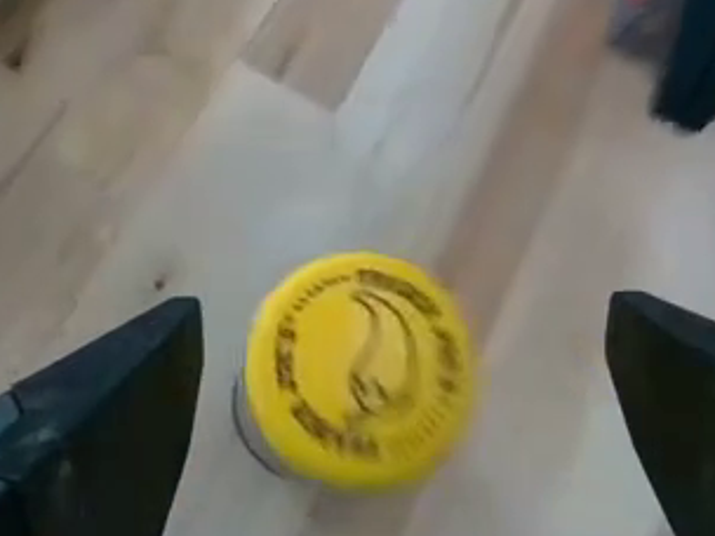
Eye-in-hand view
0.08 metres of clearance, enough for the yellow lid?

yes

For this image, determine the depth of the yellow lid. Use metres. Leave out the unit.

0.154

